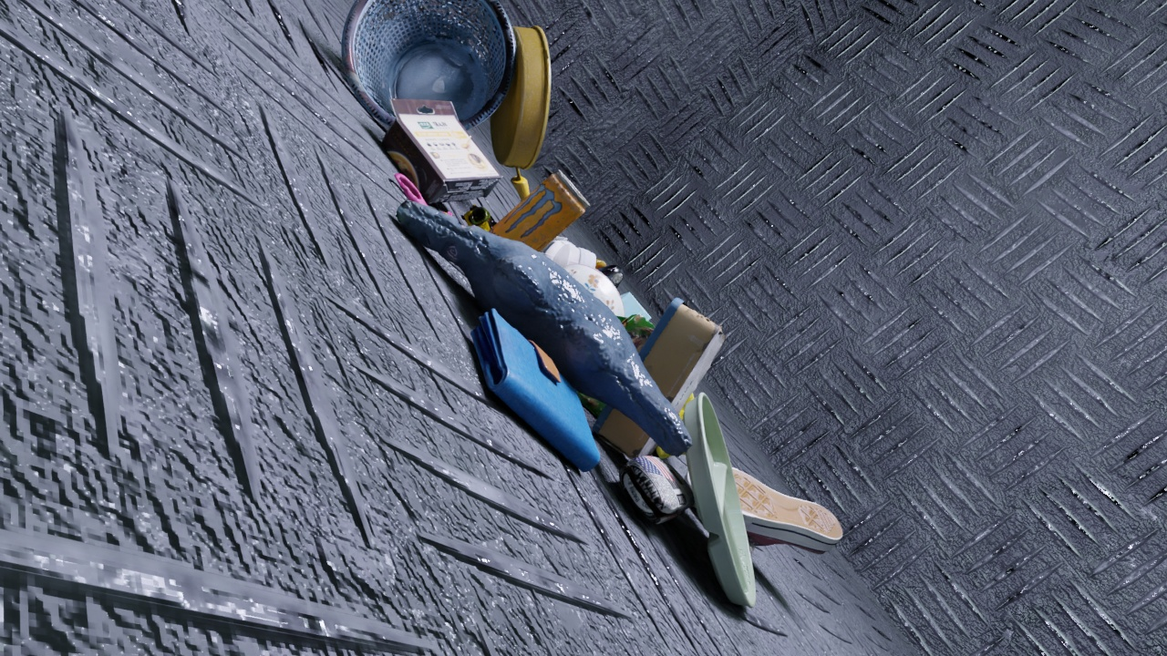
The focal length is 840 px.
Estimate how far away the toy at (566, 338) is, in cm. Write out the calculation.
Endpoints: (413, 202), (689, 448)
Actual size ≈ 36.3 cm
Size in pixels = sqrt((689 - 413)^2 + (448 - 202)^2) = 370 px
Distance from the camera = focal length * actual size / size in pixels = 840 * 36.3 / 370 = 82.4 cm
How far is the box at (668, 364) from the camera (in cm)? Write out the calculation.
Endpoints: (701, 314), (618, 449)
Actual size ≈ 17.0 cm
Size in pixels = sqrt((701 - 618)^2 + (449 - 314)^2) = 158 px
Distance from the camera = focal length * actual size / size in pixels = 840 * 17.0 / 158 = 90.4 cm
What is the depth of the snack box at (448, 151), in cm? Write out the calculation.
Endpoints: (396, 99), (465, 200)
Actual size ≈ 15.2 cm
Size in pixels = sqrt((465 - 396)^2 + (200 - 99)^2) = 122 px
Distance from the camera = focal length * actual size / size in pixels = 840 * 15.2 / 122 = 104.7 cm
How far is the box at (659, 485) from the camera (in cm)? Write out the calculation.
Endpoints: (630, 459), (676, 516)
Actual size ≈ 7.4 cm
Size in pixels = sqrt((676 - 630)^2 + (516 - 459)^2) = 73 px
Distance from the camera = focal length * actual size / size in pixels = 840 * 7.4 / 73 = 85.2 cm
